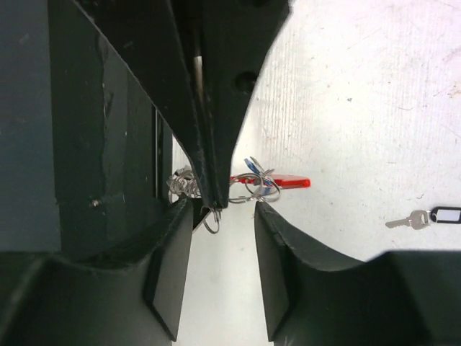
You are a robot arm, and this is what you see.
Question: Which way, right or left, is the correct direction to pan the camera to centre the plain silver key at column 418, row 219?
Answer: Right.

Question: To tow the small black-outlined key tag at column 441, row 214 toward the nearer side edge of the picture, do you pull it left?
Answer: No.

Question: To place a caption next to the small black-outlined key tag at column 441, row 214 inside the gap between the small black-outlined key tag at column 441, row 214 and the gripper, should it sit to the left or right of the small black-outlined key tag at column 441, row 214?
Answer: Left.

